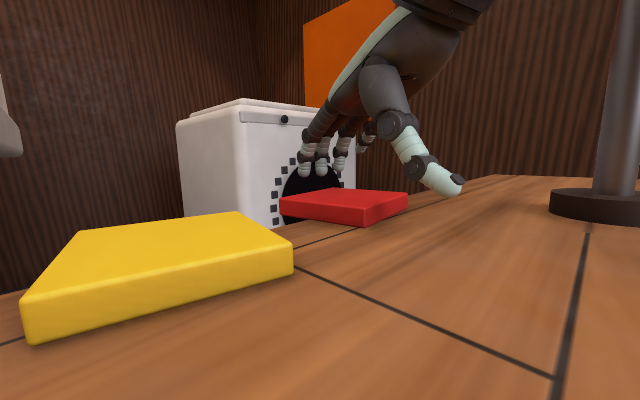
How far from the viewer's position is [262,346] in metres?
0.080

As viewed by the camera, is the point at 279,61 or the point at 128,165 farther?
the point at 279,61

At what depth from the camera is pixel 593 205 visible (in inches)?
8.06

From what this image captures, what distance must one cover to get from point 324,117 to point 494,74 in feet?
5.433

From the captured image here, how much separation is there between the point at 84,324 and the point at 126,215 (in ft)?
8.831

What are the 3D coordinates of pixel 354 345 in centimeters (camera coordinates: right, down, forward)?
(1.0, 4.2, 8.0)

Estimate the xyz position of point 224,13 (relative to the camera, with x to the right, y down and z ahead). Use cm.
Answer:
(-92.7, -181.0, 268.7)

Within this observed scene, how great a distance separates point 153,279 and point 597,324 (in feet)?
0.479

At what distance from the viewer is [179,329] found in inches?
3.51

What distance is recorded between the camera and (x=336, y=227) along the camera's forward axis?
0.207m

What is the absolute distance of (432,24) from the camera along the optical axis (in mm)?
174

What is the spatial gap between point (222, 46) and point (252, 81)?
41.8 centimetres

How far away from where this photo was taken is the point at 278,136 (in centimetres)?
123.9

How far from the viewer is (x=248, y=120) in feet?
3.689

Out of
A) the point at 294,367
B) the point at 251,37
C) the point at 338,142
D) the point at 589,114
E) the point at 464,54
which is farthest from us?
the point at 251,37

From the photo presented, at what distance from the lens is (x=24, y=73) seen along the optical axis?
5.968ft

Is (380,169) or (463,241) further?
(380,169)

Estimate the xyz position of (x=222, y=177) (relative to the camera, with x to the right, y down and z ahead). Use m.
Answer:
(-0.438, -0.101, 1.244)

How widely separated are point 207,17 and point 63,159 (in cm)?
172.3

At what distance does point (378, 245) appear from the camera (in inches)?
6.51

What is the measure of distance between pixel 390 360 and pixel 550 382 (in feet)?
0.122

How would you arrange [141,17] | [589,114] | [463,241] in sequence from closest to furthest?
[463,241] → [589,114] → [141,17]

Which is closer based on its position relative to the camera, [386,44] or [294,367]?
[294,367]
